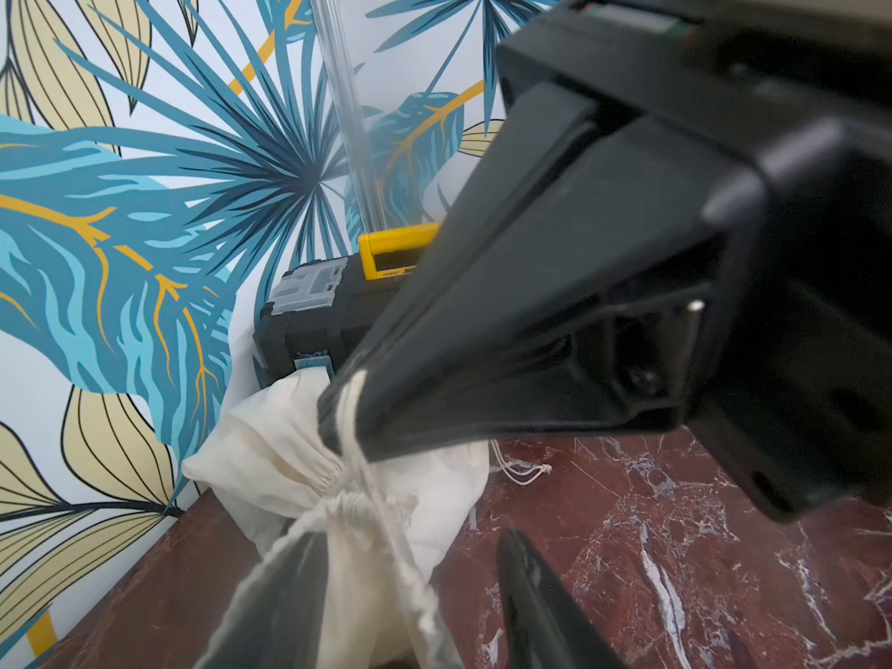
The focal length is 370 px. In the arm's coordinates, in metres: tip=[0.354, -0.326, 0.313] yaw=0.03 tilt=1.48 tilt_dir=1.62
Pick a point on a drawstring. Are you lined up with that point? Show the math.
Drawstring: at (347, 404)
Where the gripper would land, going straight down: (411, 545)
Offset right in the image ≈ -0.007 m
Offset up in the image ≈ 0.006 m
Image right, in the arm's axes = (cos(yaw), sin(yaw)) = (cos(0.03), sin(0.03)) = (1.000, 0.030)
Image up, in the arm's axes = (-sin(yaw), cos(yaw)) = (-0.030, 1.000)
Move = offset right × image right + offset up × image up = -0.007 × (1.000, 0.030) + 0.006 × (-0.030, 1.000) = (-0.007, 0.006) m
New position = tip + move = (0.354, -0.326) + (-0.007, 0.006) = (0.347, -0.320) m
Length of the move = √((-0.007)² + 0.006²) = 0.009 m
Lined up (within 0.02 m)? 0.009 < 0.02, so yes
